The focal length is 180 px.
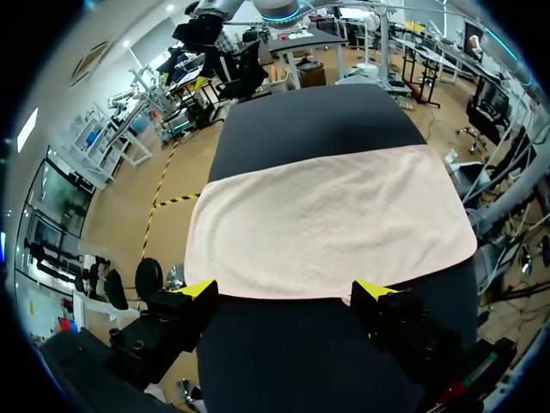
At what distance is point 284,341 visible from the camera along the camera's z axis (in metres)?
0.29

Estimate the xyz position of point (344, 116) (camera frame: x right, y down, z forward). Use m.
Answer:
(0.198, -0.311, 0.502)

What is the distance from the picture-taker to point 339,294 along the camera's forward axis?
0.971 feet

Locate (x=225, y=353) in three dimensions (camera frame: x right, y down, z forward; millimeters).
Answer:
(-119, 294, 286)

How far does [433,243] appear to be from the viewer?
0.28m

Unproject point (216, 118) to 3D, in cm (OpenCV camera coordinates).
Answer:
(-83.3, -121.1, 198.8)

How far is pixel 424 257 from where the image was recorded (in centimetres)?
28.0

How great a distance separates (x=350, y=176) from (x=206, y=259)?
0.38 metres

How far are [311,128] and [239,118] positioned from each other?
30.2cm

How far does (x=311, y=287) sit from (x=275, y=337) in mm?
123

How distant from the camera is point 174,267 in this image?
1.23 metres

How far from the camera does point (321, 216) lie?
14.90 inches

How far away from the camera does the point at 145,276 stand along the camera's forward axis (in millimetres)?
871

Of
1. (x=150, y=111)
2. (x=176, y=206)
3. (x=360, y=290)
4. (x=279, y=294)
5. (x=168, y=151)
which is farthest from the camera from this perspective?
(x=150, y=111)

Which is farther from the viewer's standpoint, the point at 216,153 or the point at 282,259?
the point at 216,153

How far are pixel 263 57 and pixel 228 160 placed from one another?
335.8cm

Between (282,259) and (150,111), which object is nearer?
(282,259)

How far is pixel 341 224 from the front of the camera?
36.2cm

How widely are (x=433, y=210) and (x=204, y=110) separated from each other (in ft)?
8.45

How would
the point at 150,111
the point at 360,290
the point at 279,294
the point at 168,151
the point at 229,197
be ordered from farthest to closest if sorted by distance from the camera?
1. the point at 150,111
2. the point at 168,151
3. the point at 229,197
4. the point at 279,294
5. the point at 360,290

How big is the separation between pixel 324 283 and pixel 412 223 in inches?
8.96

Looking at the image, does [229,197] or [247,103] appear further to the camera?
[247,103]

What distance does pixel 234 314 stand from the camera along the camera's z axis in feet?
1.07
